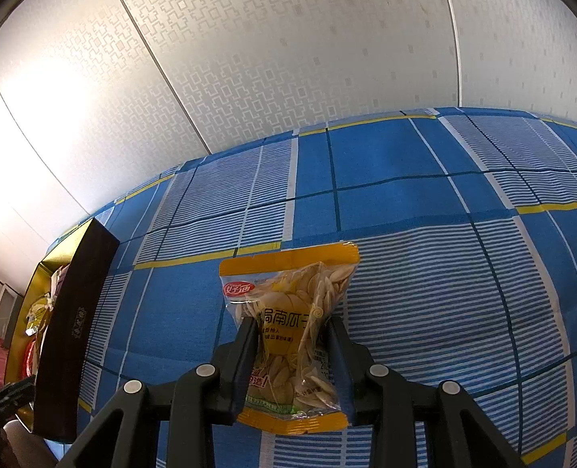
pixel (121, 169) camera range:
38 cm.
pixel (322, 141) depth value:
25 cm.
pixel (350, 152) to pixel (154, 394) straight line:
23 cm.
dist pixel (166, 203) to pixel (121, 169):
21 cm.
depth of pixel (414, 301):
12 cm.
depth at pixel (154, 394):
6 cm.
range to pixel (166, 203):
28 cm.
